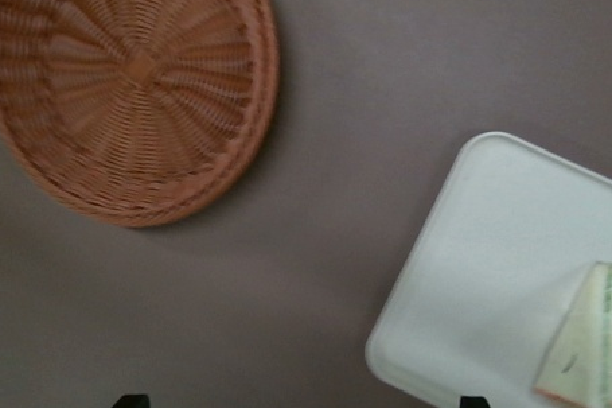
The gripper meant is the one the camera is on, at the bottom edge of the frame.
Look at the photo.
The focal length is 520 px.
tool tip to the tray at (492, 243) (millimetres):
363
